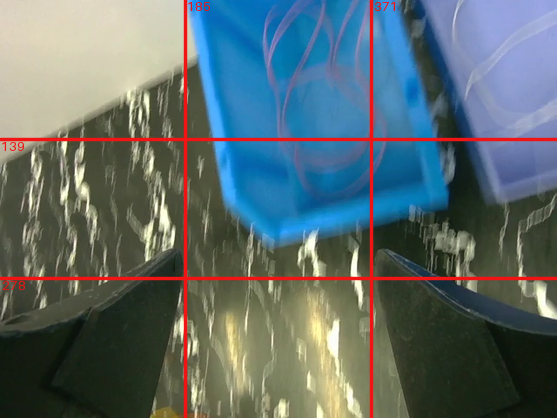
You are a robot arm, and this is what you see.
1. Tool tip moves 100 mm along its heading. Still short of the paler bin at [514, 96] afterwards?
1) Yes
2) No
1
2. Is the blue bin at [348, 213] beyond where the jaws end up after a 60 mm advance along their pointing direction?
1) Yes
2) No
1
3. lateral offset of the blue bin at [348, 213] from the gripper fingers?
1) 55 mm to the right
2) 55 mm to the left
1
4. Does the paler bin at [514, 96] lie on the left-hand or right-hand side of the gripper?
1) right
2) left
1
